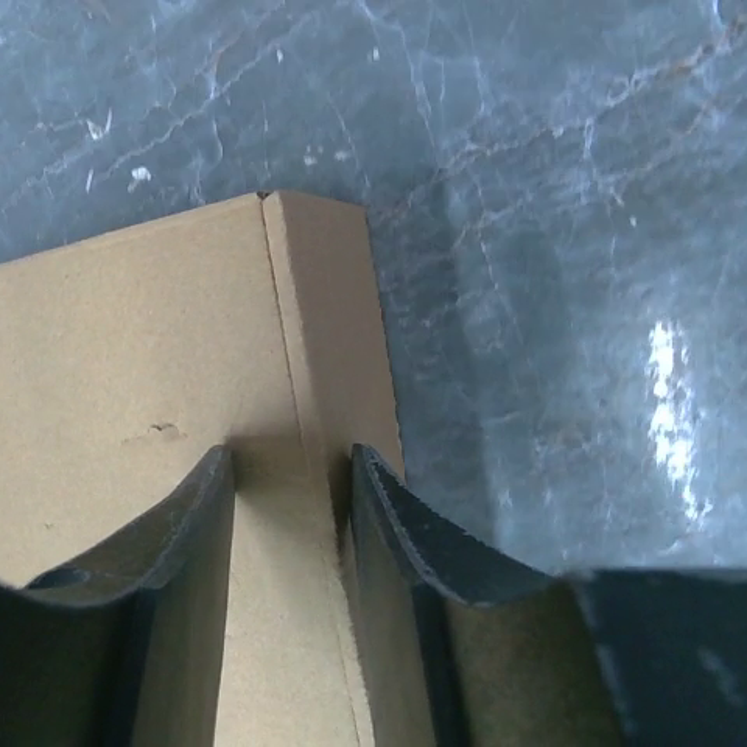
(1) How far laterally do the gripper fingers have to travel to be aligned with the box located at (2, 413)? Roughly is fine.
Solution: left: 8 centimetres
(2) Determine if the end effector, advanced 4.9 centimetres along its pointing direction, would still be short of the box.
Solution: no
